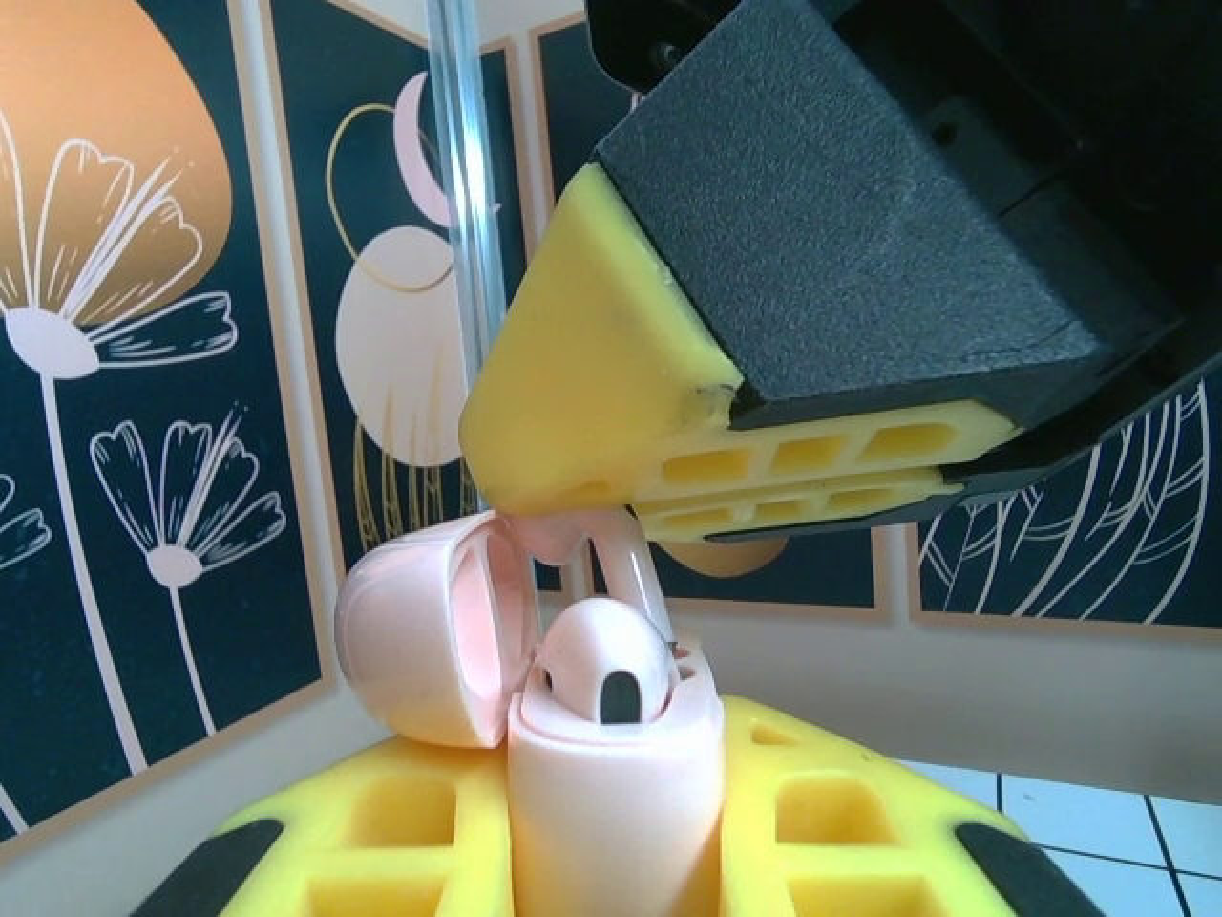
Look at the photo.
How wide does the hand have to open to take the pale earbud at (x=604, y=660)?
roughly 0.5 in
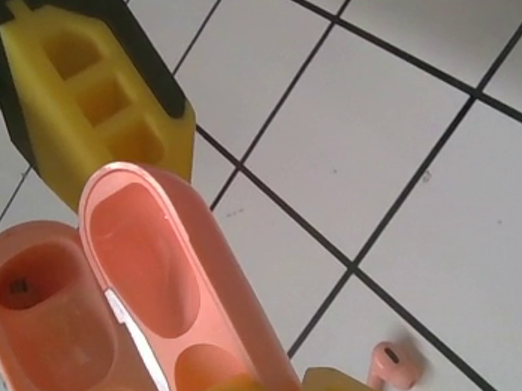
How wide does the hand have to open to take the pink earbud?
roughly 0.8 in
